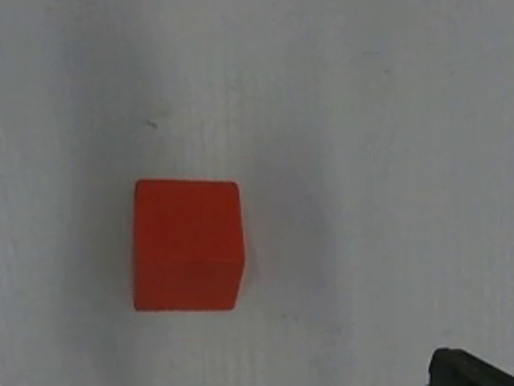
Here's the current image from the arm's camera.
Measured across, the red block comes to 29 millimeters.
